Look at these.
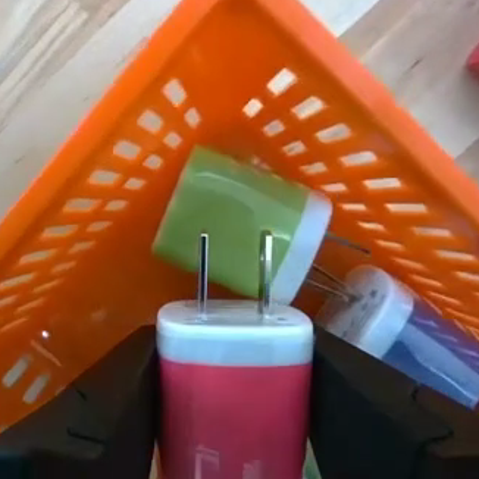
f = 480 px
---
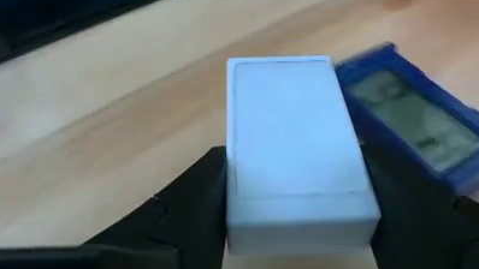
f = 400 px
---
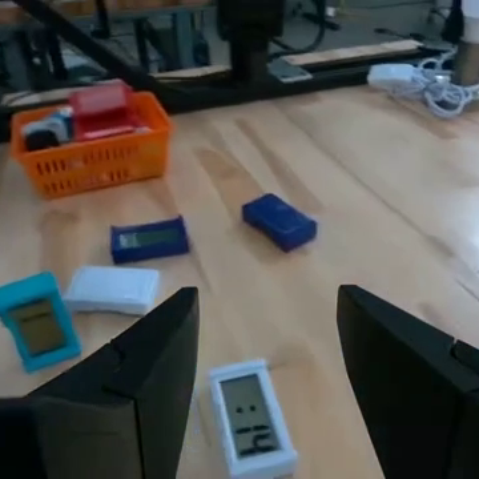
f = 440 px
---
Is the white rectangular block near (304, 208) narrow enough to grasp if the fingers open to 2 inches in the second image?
Yes
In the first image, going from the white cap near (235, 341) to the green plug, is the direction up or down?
Up
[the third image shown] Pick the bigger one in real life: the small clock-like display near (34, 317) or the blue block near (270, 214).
The blue block
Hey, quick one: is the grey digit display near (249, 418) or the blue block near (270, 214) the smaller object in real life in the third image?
The grey digit display
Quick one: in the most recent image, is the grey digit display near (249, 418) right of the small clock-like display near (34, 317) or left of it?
Right
